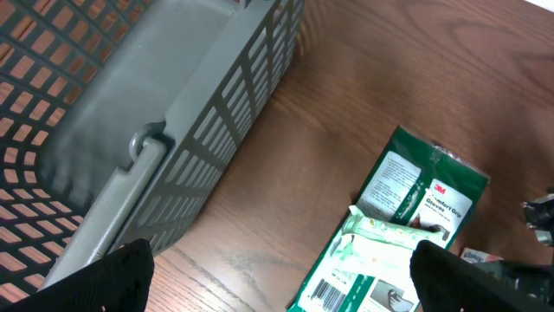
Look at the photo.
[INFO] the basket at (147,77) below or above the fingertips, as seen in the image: Above.
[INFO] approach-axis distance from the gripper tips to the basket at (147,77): 35.0cm.
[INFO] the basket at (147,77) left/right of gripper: Left.
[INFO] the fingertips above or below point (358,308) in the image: Above.
